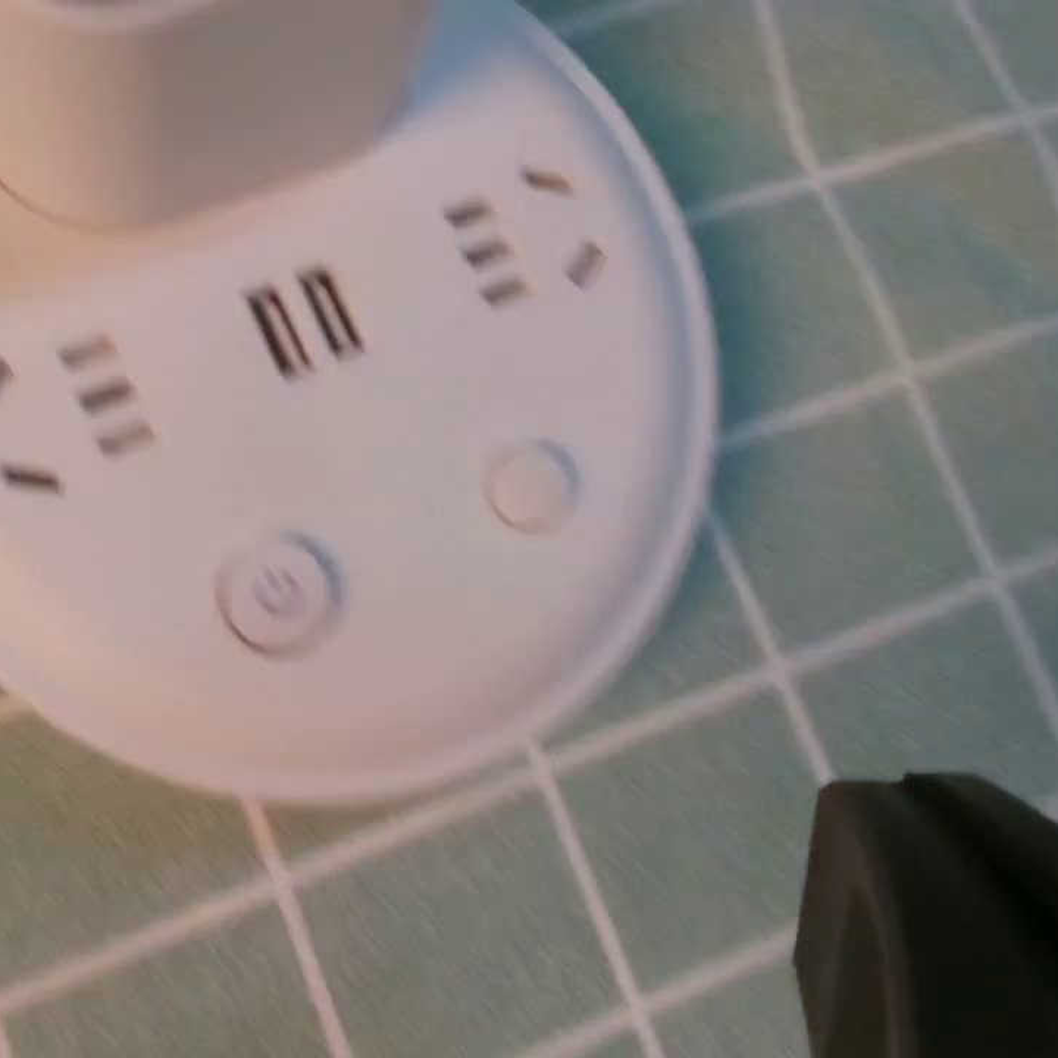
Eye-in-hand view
(1) With x set to the plain button at (534, 485)'s center column, would img[:, :x] contain the power button at (279, 592)'s center?
Solution: yes
(2) If the plain button at (534, 485) were spun around to face directly away from the power button at (279, 592), which side of the picture would it be facing, left or right?
Solution: right
